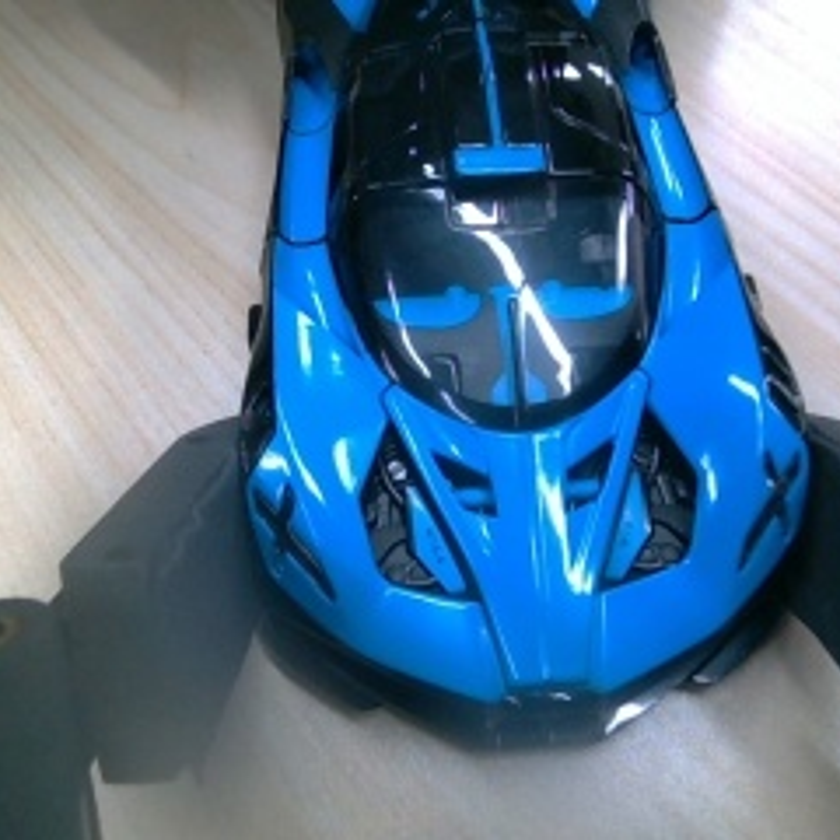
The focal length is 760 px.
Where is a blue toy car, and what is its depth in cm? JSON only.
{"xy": [526, 453], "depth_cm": 8.8}
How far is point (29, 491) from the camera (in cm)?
11.2
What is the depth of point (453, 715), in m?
0.085
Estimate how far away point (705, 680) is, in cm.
9.6
